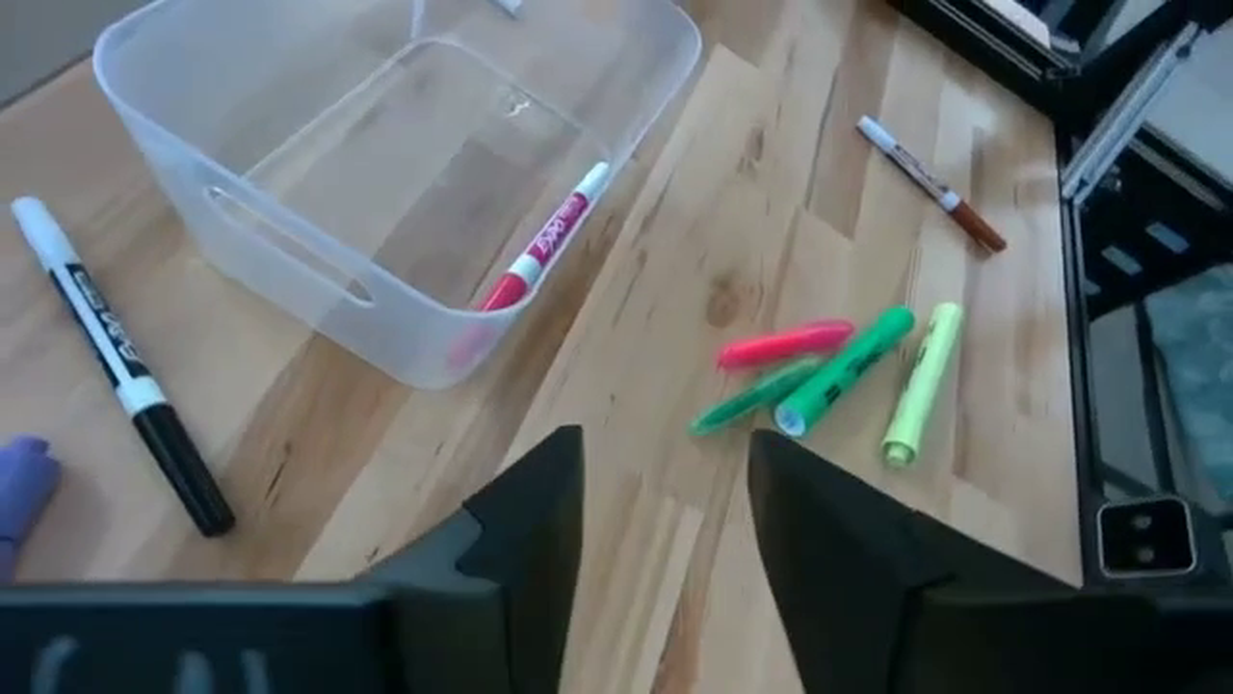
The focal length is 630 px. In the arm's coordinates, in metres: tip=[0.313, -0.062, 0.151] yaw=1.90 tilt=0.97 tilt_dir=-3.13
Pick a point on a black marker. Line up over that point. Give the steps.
Black marker: at (126, 367)
Where the gripper would land: (483, 602)
Offset right in the image: about -0.128 m
Offset up in the image: about 0.062 m
Image right, in the arm's axes = (cos(yaw), sin(yaw)) = (cos(1.90), sin(1.90)) = (-0.323, 0.946)
Image up, in the arm's axes = (-sin(yaw), cos(yaw)) = (-0.946, -0.323)
Move = offset right * image right + offset up * image up = -0.128 * (-0.323, 0.946) + 0.062 * (-0.946, -0.323) = (-0.017, -0.141) m
Goal = tip + move = (0.313, -0.062) + (-0.017, -0.141) = (0.296, -0.203) m
Distance to move = sqrt((-0.017)^2 + (-0.141)^2) = 0.142 m
Lined up to begin with (within 0.02 m)? 0.142 >= 0.02, so no
